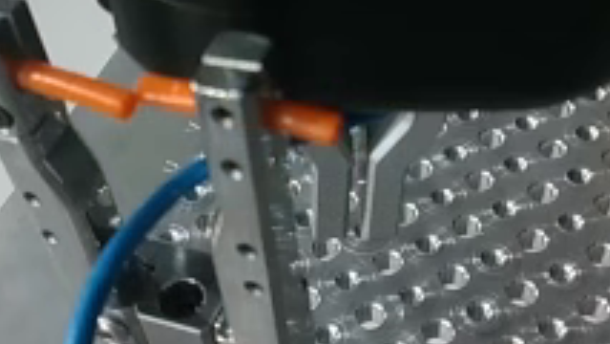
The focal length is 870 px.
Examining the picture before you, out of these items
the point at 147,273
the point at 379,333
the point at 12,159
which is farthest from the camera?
the point at 379,333

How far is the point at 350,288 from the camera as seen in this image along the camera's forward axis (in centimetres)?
27.0

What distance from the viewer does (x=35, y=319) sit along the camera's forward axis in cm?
26.3

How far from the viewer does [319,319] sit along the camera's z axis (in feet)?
0.864

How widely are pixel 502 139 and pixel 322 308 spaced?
9.4 centimetres

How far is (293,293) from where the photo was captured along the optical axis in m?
0.099

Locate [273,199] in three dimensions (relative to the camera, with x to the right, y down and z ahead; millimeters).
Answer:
(-3, 3, 87)

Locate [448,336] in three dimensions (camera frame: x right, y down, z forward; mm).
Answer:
(42, 49, 258)

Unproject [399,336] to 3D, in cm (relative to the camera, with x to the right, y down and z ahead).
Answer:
(2.8, 4.8, 25.6)

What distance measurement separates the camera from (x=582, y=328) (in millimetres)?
252

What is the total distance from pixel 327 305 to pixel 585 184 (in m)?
0.096

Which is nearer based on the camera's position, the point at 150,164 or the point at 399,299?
the point at 399,299

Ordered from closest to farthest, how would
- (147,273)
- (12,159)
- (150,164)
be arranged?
(12,159) < (147,273) < (150,164)

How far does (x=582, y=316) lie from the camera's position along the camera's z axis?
25.5 centimetres

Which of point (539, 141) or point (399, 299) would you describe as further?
point (539, 141)

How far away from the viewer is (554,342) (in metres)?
0.250

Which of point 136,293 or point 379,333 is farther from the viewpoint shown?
point 379,333

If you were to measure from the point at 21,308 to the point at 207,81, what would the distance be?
8.32 inches

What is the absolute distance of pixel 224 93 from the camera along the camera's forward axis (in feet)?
0.249

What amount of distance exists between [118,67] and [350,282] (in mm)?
138

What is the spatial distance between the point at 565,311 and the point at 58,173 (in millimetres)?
196

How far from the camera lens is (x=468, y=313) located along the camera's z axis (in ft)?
0.853
